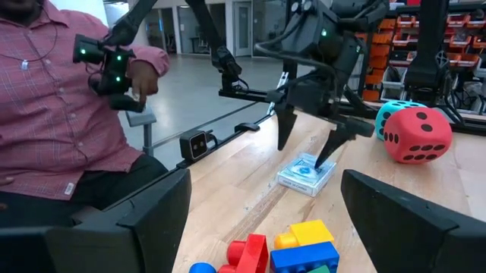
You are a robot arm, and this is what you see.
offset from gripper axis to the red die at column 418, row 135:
Right 27.1 cm, then down 8.1 cm
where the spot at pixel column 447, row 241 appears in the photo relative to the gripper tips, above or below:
Below
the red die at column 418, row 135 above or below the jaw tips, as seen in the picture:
Above
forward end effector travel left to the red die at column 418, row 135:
27.7 cm
